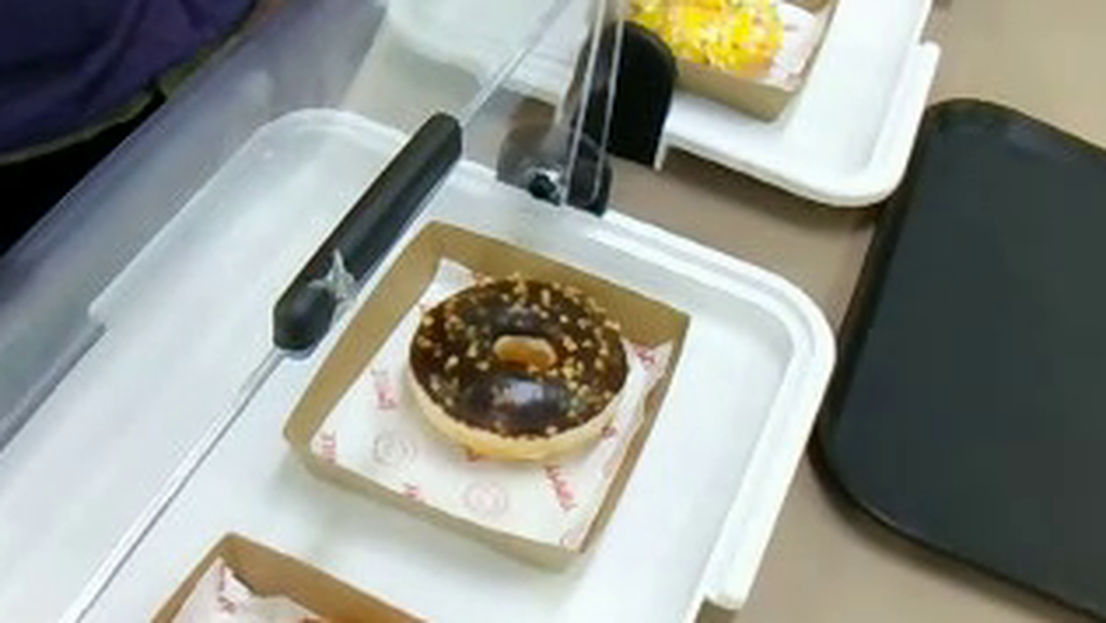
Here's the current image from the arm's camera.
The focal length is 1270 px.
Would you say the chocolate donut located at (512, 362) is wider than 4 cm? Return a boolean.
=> true
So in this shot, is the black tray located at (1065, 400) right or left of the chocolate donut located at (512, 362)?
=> right
